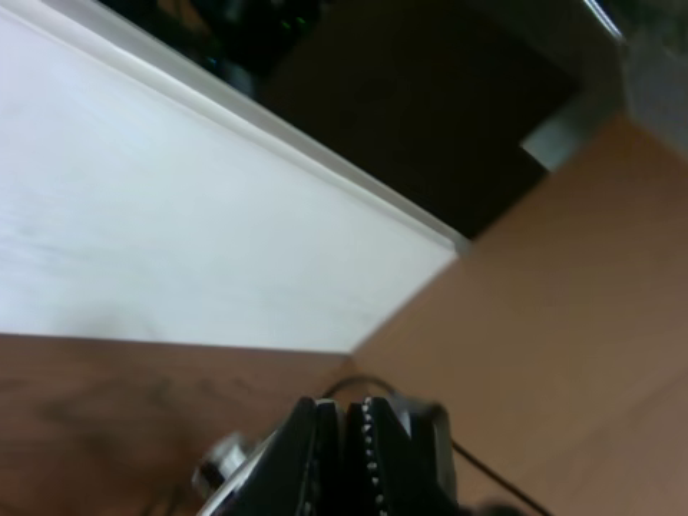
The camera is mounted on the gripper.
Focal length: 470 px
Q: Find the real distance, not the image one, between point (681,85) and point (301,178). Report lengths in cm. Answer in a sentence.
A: They're about 283.6 cm apart.
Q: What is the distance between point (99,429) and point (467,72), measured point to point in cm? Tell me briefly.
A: Somewhere around 99.4 cm.
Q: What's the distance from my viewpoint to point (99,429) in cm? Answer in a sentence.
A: The depth is 54.2 cm.
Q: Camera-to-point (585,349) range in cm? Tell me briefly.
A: Looks like 83.6 cm.
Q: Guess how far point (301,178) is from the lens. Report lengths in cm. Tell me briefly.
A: 59.6 cm, roughly.
